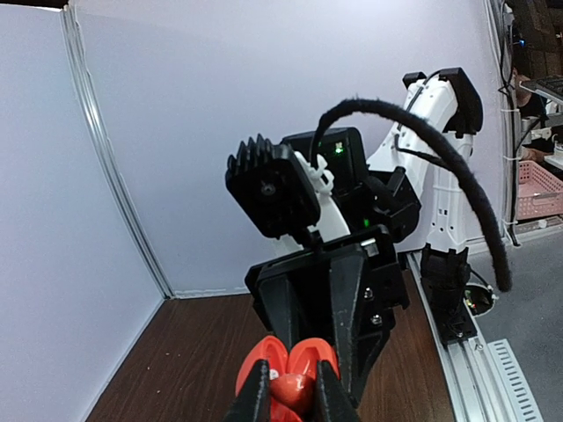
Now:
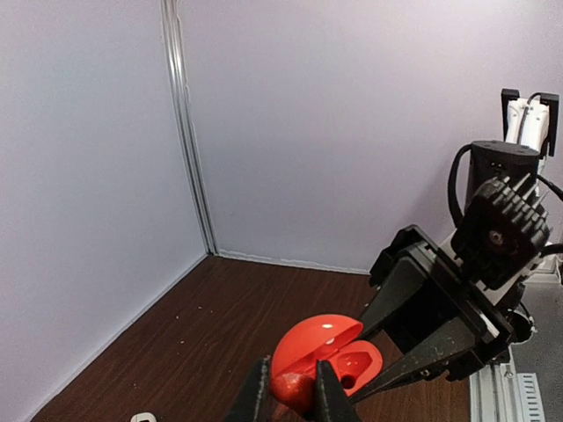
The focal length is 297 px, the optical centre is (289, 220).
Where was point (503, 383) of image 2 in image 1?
[475, 356]
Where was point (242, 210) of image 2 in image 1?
[186, 248]
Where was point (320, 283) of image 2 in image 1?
hidden
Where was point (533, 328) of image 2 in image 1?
[494, 295]
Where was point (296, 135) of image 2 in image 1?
[219, 165]
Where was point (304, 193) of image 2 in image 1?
[241, 220]
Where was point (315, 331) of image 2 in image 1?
moved
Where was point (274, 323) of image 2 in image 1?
[240, 353]
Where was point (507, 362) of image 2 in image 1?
[474, 336]
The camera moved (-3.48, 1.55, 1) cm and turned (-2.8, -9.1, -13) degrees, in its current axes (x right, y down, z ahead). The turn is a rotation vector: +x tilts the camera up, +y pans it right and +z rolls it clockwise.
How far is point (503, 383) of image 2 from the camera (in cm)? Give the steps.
Match in image 1: (475, 356)
Lens distortion: too large to triangulate
Estimated depth ≈ 34.4 cm
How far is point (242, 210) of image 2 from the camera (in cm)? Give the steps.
Match in image 1: (186, 248)
Lens distortion: small
Corrected for the turn = (186, 248) rotated by (2.8, 9.1, 13) degrees = (234, 215)
Shift in x = 234 − 242 = -8 px, too small to triangulate
Estimated depth ≈ 84.4 cm
